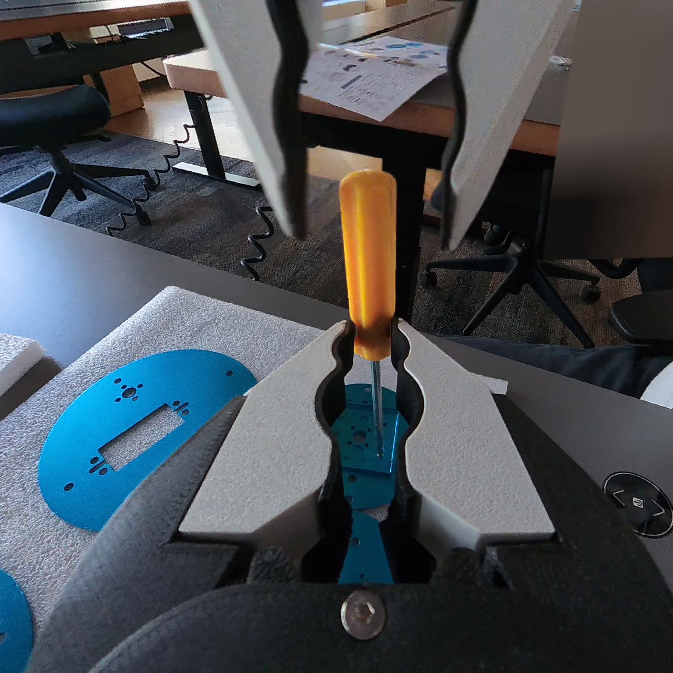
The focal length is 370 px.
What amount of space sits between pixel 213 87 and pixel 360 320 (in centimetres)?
61.0

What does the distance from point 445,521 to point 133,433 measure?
21.6 cm

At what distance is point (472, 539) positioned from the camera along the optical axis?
0.194 ft

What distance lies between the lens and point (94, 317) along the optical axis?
0.311 meters

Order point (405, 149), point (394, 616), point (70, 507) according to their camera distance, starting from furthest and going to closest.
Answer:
point (405, 149) > point (70, 507) > point (394, 616)

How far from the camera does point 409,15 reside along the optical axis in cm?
102.5

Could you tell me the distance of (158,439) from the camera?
0.733ft

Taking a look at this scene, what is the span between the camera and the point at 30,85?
110.4 cm

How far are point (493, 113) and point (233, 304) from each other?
0.252 m

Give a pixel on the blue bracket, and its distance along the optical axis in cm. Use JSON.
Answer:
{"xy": [363, 441], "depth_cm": 21.1}

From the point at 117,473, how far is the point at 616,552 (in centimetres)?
22.7

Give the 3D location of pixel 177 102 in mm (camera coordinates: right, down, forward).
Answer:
(-1243, -1861, 3249)

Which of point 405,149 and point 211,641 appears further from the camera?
point 405,149

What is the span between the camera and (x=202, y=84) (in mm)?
600

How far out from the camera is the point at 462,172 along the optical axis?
3.79 inches

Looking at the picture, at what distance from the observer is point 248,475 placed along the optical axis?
0.246 feet

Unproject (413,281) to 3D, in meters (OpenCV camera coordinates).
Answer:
(0.165, -0.110, 0.751)

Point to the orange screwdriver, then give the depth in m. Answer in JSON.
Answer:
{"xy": [367, 260], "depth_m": 0.123}

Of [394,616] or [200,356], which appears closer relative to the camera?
[394,616]
